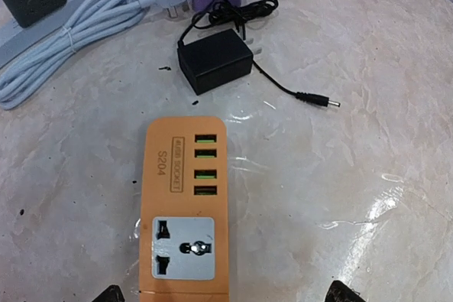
(1) To grab the black adapter plug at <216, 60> from the side while staying clear of the grey-blue power strip at <12, 39>, approach from its right or left side, camera's view?
Solution: right
(2) Working rightmost-first in the camera view, which should be grasped before the other, the grey-blue power strip at <12, 39> or the orange USB power strip at <184, 239>?
Solution: the orange USB power strip
